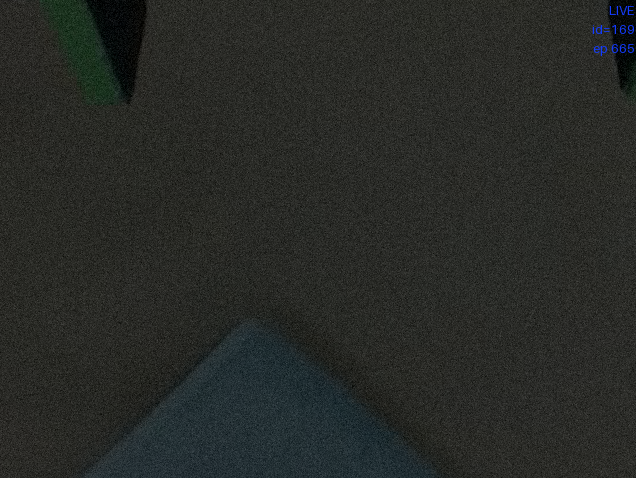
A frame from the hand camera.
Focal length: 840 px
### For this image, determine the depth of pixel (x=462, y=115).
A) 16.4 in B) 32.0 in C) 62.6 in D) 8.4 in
A

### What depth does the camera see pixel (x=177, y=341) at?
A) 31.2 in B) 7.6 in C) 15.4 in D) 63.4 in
C

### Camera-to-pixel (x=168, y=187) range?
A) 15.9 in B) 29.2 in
A

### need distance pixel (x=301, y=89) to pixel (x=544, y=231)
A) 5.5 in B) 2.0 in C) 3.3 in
A

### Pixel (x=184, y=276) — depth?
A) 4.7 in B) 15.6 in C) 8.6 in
B

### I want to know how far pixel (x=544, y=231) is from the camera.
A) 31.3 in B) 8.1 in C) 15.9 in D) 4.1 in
C

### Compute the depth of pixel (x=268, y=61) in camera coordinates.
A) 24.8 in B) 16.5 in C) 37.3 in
B

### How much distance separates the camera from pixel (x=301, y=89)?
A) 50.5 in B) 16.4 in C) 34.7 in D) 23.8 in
B

